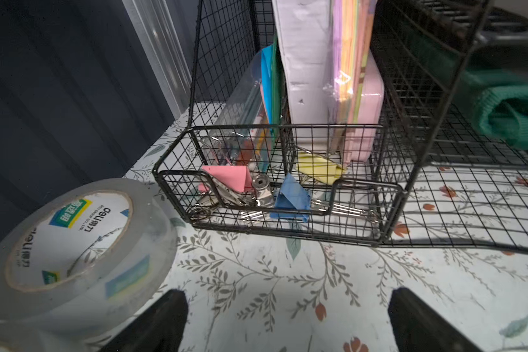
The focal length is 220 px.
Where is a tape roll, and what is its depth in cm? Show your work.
Position in the image: (75, 251)
Endpoints: (39, 209), (113, 328)
Apparent span = √((113 − 39)² + (328 − 209)²) = 140 px
Actual span ≈ 11.7 cm
Depth = focal length × actual span ÷ apparent span = 220 × 11.7 ÷ 140 = 18.4 cm
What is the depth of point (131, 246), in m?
0.156
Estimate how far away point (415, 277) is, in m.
0.170
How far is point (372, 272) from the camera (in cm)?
17.5
